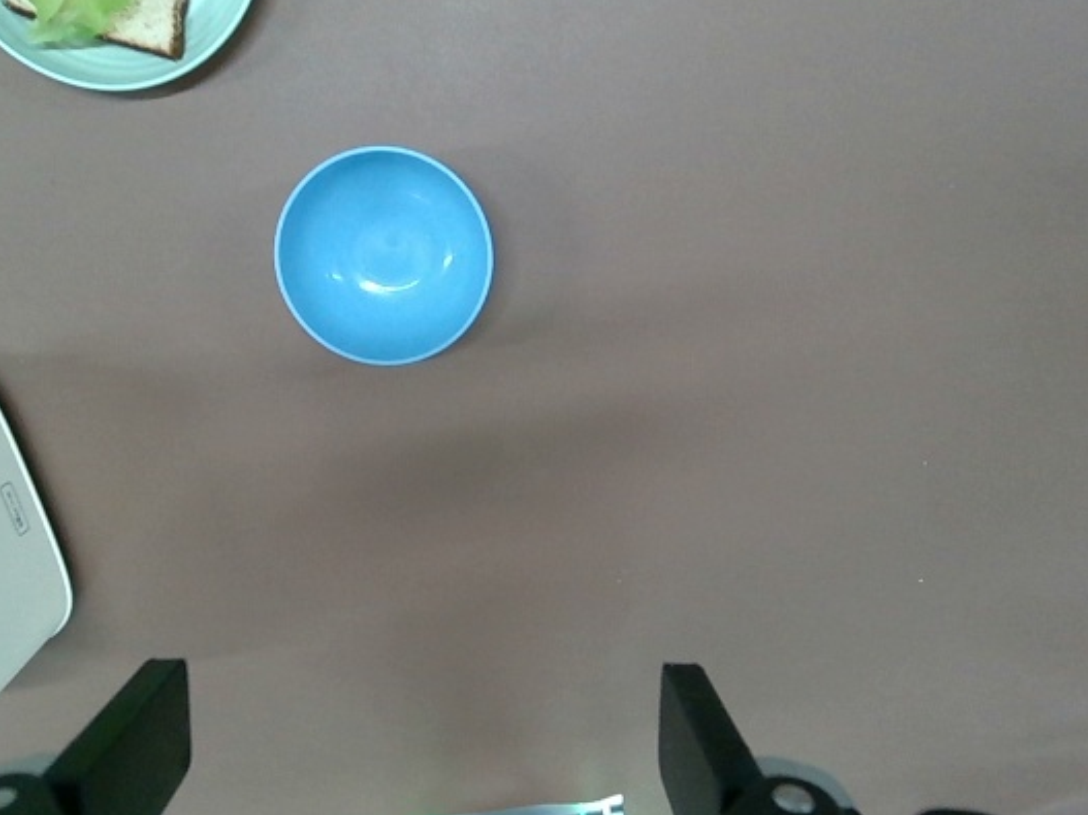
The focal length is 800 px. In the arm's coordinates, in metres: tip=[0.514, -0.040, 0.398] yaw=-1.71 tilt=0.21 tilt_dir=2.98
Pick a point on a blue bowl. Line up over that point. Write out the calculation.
Blue bowl: pixel (382, 236)
Spot straight below the gripper: (464, 310)
Offset right in the picture ~ -0.052 m
Offset up in the picture ~ 0.043 m
Picture right, in the arm's axes = (cos(yaw), sin(yaw)) = (cos(-1.71), sin(-1.71)) = (-0.139, -0.990)
Picture up, in the arm's axes = (-sin(yaw), cos(yaw)) = (0.990, -0.139)
Move = offset right * picture right + offset up * picture up = -0.052 * (-0.139, -0.990) + 0.043 * (0.990, -0.139) = (0.050, 0.046) m
New position = tip + move = (0.514, -0.040) + (0.050, 0.046) = (0.564, 0.006) m
Length of the move = sqrt(0.050**2 + 0.046**2) = 0.068 m
Lined up before the move (within 0.02 m)? 0.068 >= 0.02, so no
